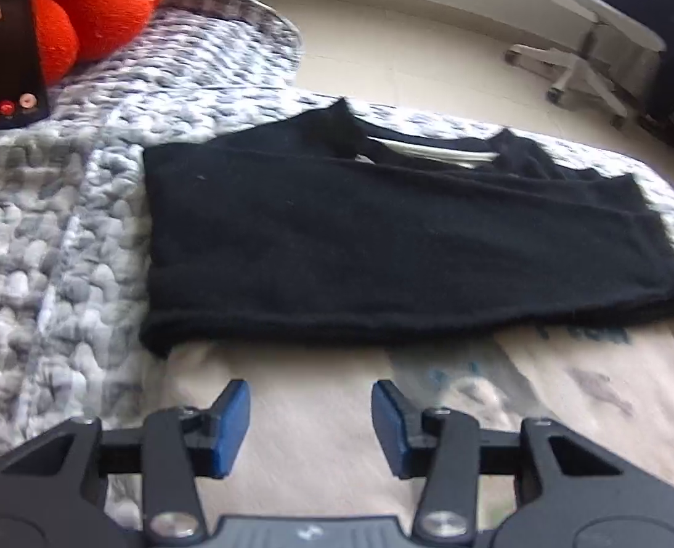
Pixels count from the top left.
Seen from the camera, the spot at (223,294) lies at a depth of 19.8 centimetres.
The distance between the lens and the spot at (323,455) is 17.9 centimetres.
Weighing the folded black garment near (334,231) against the flat beige garment near (316,441) for camera distance, the nearer is the flat beige garment.
The camera sees the white office chair near (617,20) at a depth of 122.1 centimetres.
With the spot at (44,378) set to zero depth, the spot at (594,412) sits at 3.9 centimetres.
In camera coordinates, the spot at (557,33) has a depth of 190.0 centimetres.
The range from the camera to the spot at (105,245) is 23.4 centimetres.
